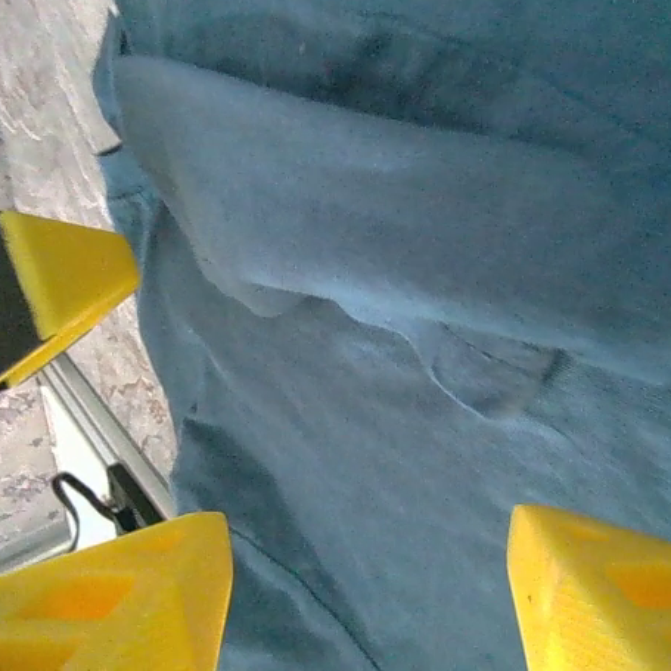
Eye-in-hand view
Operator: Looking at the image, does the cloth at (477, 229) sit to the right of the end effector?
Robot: yes
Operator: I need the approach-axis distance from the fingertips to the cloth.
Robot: 34 mm
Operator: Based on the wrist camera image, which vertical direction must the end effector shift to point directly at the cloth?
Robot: up
